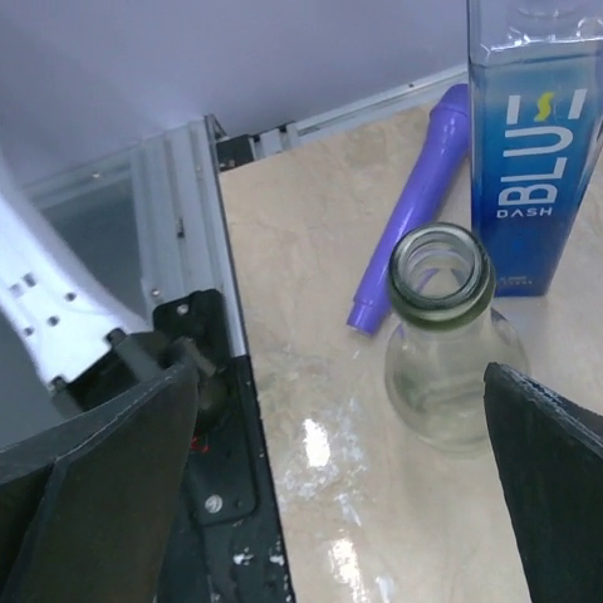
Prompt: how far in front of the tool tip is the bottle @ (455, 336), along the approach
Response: About 25mm along the axis.

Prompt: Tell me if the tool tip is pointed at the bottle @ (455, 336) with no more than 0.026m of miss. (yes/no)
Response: no

